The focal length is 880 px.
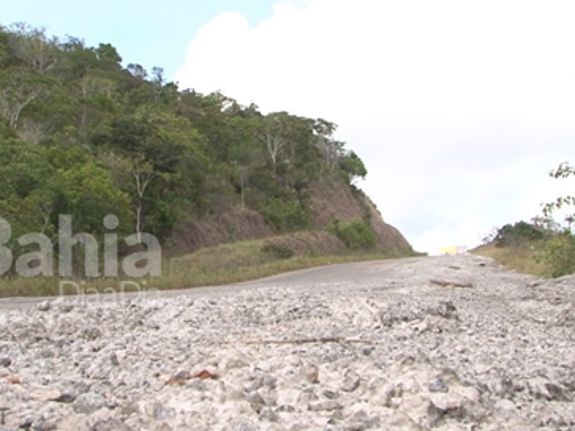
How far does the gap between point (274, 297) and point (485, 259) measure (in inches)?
880

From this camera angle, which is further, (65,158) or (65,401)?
(65,158)

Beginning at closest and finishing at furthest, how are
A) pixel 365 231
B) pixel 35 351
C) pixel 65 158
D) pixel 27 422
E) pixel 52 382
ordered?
pixel 27 422, pixel 52 382, pixel 35 351, pixel 65 158, pixel 365 231

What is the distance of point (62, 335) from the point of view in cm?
940

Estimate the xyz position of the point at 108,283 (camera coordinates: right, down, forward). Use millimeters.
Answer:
(-4541, 1721, 22028)

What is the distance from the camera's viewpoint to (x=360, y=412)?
521 cm

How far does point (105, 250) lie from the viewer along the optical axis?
110 ft

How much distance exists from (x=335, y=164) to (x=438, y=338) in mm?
60050

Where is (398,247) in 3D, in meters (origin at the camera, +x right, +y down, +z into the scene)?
(8.77, 2.52, 71.47)

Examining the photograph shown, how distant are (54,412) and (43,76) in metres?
48.3

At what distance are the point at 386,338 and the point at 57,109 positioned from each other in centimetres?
3981

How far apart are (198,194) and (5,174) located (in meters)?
19.2

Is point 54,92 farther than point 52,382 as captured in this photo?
Yes

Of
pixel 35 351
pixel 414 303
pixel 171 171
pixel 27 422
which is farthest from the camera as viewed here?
pixel 171 171

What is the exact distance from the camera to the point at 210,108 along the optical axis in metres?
67.5

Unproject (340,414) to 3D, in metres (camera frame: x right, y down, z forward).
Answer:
(0.31, 1.19, 5.34)

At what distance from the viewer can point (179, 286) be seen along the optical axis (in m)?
22.0

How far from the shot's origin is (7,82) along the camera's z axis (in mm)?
48228

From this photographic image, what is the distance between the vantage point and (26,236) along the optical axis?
26.7 metres

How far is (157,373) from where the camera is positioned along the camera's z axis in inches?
265

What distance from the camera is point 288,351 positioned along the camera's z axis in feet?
24.9

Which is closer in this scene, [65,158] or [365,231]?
[65,158]

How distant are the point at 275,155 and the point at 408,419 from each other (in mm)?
56150
